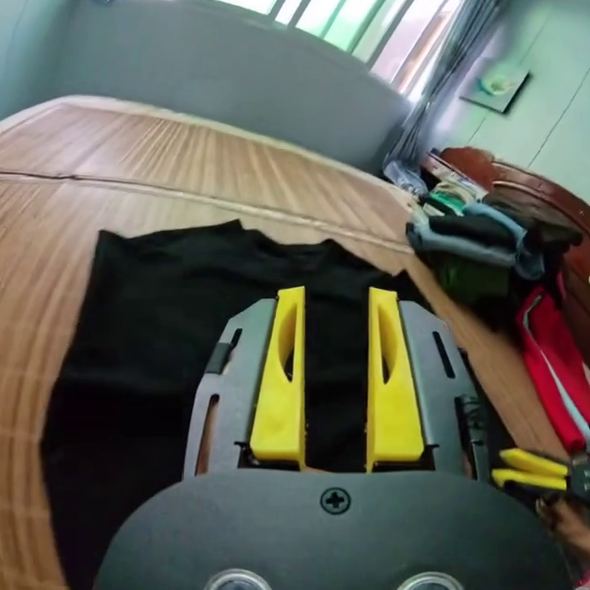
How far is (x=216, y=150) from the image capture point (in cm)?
82.0

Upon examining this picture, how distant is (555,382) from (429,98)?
227.0 cm

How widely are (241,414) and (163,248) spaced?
376 mm

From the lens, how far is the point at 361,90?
167.2cm

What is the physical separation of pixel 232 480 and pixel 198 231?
452mm

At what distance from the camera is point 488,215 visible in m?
0.714

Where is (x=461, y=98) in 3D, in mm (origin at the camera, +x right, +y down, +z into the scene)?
(1352, -1707, 1571)

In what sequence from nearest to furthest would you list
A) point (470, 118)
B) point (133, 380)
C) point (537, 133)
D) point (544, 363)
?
1. point (133, 380)
2. point (544, 363)
3. point (537, 133)
4. point (470, 118)

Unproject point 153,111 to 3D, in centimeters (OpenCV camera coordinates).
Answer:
(-67.3, -81.6, 94.4)

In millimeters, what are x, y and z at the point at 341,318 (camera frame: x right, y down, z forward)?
(75, 38, 422)

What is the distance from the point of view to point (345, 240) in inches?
26.91

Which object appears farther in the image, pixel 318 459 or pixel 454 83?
pixel 454 83

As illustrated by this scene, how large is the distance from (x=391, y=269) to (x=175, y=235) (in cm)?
52.7

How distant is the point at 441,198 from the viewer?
3.814 feet

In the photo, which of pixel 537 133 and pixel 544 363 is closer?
pixel 544 363

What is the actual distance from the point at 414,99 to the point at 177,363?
2.616 m

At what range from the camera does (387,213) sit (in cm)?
105.1

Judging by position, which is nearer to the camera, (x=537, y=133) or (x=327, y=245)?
(x=327, y=245)

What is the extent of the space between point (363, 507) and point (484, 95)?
2.534m

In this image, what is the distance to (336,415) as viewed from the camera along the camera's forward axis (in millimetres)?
285

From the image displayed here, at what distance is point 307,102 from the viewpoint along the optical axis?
168.5 cm

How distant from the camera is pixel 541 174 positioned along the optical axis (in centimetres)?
106.8

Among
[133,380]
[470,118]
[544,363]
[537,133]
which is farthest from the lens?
[470,118]
